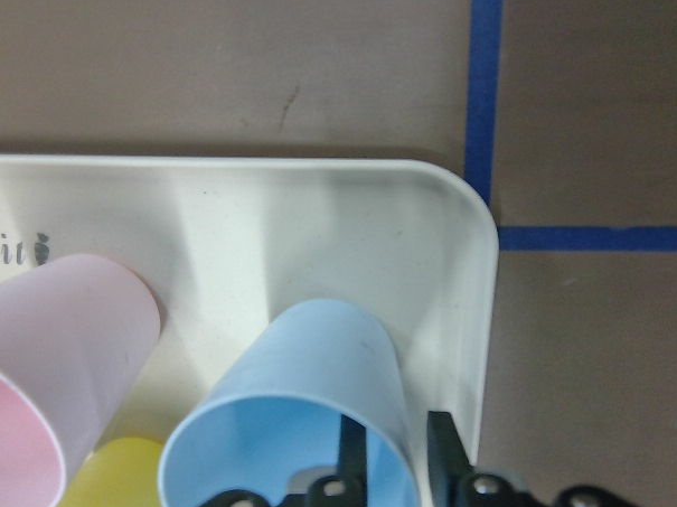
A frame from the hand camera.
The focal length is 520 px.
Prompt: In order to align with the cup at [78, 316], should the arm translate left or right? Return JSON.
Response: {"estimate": "left"}

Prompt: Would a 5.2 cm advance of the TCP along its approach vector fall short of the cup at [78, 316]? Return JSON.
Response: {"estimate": false}

